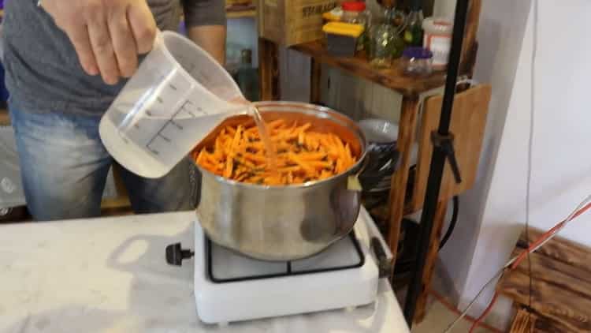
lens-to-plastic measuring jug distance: 1.20 m
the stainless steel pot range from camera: 1.19 m
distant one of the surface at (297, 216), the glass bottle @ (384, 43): The glass bottle @ (384, 43)
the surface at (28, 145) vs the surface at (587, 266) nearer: The surface at (28, 145)
